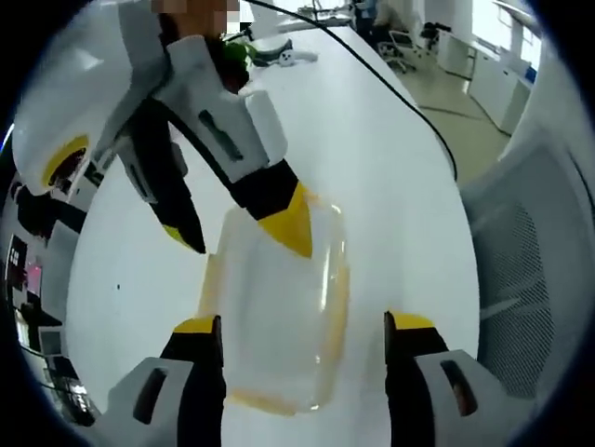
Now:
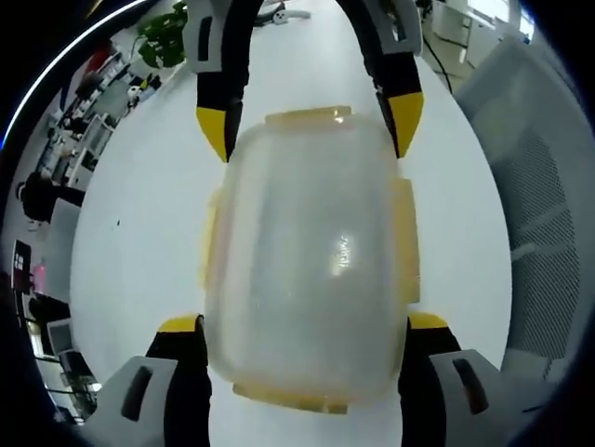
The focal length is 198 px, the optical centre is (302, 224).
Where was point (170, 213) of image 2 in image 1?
[170, 308]
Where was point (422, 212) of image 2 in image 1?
hidden
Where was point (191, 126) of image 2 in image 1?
hidden
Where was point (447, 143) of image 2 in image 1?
[440, 274]
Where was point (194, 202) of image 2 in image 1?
[192, 307]
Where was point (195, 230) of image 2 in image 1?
hidden
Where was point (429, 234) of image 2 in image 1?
hidden
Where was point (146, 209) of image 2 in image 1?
[145, 289]
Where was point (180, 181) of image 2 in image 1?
[176, 277]
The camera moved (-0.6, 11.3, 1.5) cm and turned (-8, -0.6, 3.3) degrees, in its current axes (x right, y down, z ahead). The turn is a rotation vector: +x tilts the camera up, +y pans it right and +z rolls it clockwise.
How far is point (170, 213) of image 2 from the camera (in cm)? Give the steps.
Match in image 1: (170, 308)
Lens distortion: too large to triangulate
Depth by eye: about 22.1 cm
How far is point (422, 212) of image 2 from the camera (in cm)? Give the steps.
Match in image 1: hidden, so can't triangulate
Depth by eye: about 15.4 cm
